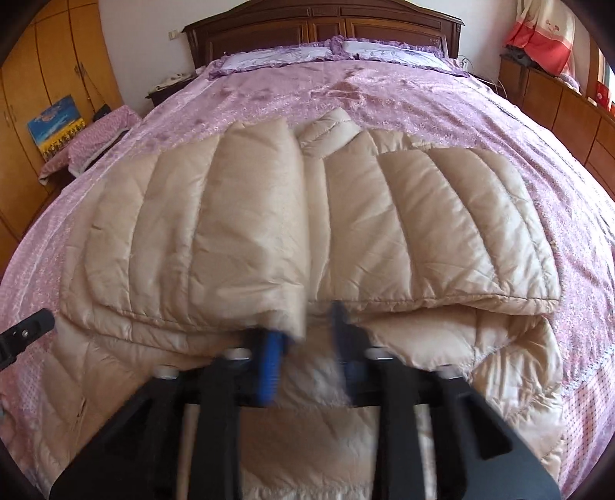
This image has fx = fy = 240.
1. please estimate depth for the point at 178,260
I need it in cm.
Somewhere near 10.8 cm.
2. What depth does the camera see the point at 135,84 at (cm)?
About 129.8 cm from the camera.
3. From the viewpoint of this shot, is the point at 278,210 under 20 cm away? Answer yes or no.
Yes
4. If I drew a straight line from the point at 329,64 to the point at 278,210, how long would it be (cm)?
My estimate is 106.7 cm.
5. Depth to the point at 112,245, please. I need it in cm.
11.2 cm or so.
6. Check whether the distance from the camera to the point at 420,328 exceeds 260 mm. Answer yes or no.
No
